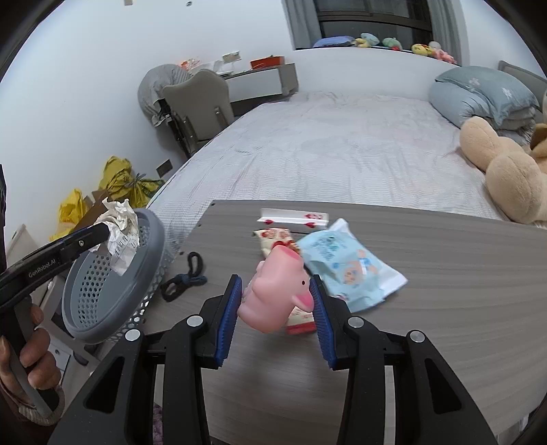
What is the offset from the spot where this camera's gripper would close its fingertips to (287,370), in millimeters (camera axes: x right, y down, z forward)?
(10, 83, 27)

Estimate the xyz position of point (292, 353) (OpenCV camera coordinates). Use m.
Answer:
(0.016, 0.108, 0.167)

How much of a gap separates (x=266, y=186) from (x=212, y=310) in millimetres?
468

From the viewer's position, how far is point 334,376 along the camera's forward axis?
144 millimetres

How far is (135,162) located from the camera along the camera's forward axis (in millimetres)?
1250

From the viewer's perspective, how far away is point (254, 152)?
2.251ft

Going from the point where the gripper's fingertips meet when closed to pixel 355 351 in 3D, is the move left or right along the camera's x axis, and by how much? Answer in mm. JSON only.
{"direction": "right", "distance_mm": 27}

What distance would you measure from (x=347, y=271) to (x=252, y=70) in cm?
143.2

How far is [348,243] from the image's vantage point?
0.640ft

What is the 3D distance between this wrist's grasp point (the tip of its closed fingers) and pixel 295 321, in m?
0.066

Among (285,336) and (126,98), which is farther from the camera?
(126,98)

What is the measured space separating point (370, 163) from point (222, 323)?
1.925 feet

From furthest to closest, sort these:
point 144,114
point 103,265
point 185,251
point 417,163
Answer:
point 144,114 > point 417,163 > point 103,265 > point 185,251

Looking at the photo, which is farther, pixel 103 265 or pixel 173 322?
pixel 103 265

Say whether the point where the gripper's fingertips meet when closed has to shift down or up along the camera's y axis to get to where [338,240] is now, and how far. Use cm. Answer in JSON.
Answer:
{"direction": "up", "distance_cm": 3.0}

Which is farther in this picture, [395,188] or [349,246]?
[395,188]

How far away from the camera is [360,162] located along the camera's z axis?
1.747ft

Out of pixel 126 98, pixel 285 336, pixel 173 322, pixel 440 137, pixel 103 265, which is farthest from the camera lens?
pixel 126 98

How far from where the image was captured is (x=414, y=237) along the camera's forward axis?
22.1 centimetres

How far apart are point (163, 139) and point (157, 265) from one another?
1640 millimetres

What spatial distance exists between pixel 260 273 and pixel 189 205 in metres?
0.503

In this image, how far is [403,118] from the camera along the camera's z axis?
78.9 centimetres

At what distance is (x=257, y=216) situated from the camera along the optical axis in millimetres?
304

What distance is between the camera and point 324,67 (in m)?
1.210

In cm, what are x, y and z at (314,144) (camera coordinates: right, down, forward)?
(13.2, -29.9, 65.7)

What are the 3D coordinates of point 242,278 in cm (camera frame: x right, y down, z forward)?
(-3.7, 5.1, 23.6)

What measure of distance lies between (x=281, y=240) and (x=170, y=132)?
5.844ft
